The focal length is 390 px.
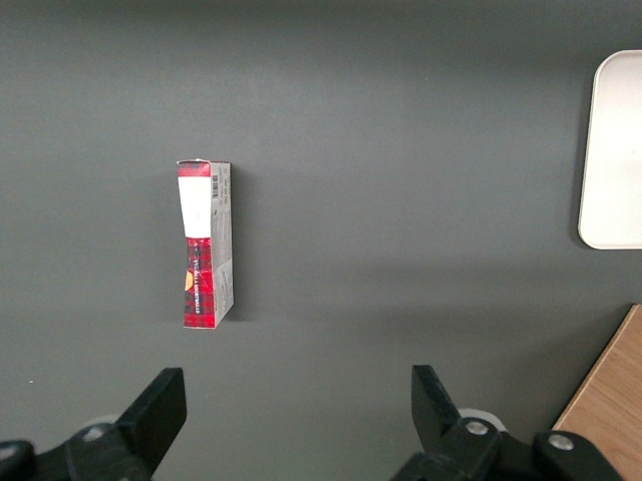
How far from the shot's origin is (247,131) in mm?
523

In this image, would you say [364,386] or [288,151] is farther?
[364,386]

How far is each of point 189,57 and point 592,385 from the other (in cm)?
72.6

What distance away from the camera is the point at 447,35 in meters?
0.500

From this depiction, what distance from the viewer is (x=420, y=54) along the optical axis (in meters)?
0.504

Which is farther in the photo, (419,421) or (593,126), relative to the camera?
(593,126)

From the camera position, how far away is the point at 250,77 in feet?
1.671

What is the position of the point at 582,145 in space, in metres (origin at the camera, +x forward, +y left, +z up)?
(0.529, -0.354, 0.137)

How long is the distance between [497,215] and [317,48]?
0.334 metres

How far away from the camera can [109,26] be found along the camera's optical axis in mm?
496

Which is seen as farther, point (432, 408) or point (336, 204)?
point (336, 204)

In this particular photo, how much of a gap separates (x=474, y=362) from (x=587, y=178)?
306mm

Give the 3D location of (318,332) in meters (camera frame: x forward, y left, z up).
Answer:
(0.578, 0.008, -0.128)

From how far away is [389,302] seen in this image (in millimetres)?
570

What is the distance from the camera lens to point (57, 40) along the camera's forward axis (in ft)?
1.636

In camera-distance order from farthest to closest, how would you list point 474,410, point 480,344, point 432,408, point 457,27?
1. point 474,410
2. point 480,344
3. point 457,27
4. point 432,408

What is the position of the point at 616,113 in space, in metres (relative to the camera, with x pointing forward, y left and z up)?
(0.518, -0.392, 0.177)

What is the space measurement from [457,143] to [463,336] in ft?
0.920

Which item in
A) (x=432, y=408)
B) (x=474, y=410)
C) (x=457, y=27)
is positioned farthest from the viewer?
(x=474, y=410)

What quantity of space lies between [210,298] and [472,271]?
0.365 metres

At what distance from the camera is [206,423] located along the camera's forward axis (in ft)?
1.986

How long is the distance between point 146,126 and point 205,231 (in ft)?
0.615

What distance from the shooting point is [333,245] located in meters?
0.554
